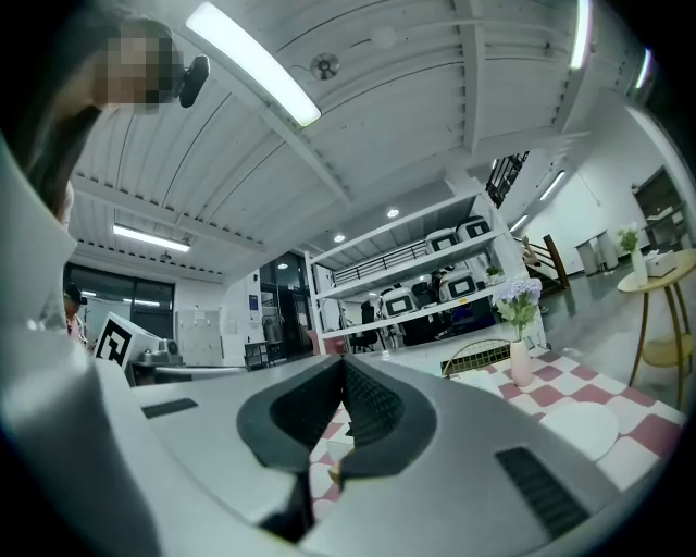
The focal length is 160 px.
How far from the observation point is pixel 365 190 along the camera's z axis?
7.614ft

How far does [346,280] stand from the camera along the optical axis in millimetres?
2352

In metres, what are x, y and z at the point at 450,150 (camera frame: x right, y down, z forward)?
(1.473, -1.782, 1.753)

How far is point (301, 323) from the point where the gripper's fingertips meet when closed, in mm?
6402

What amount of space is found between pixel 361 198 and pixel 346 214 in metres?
0.358

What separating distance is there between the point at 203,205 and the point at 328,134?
6.314 ft

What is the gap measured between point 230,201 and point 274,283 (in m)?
4.129

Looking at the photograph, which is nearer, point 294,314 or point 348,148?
point 348,148

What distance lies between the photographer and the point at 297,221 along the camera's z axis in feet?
8.965

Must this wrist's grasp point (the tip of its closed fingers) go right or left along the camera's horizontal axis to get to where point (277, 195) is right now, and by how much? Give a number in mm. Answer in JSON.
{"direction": "left", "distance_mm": 964}

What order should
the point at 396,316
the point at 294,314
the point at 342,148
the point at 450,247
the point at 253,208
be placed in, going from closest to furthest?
1. the point at 450,247
2. the point at 396,316
3. the point at 342,148
4. the point at 253,208
5. the point at 294,314

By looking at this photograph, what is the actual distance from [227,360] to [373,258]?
3826 millimetres

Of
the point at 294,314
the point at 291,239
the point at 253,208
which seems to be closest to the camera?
the point at 253,208

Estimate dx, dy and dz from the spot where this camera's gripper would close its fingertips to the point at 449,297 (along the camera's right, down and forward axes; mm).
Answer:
(899, 129, 1175)

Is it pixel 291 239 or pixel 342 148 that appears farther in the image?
pixel 291 239

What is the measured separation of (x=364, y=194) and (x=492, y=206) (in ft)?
5.611

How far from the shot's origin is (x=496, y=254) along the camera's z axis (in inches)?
51.89

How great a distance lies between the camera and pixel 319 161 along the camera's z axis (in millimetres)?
1569

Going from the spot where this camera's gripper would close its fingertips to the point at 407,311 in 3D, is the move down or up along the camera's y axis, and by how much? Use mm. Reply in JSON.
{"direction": "down", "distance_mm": 257}

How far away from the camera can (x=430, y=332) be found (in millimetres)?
1852

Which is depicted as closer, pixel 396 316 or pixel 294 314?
pixel 396 316

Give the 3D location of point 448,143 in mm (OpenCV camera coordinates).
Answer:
(1387, -1818, 1652)

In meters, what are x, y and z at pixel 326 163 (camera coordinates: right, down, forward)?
(-0.247, -1.412, 1.813)

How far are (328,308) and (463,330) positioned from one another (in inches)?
205.22

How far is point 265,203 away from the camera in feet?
7.129

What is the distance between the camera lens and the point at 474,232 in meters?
1.233

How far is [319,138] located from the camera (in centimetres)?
146.6
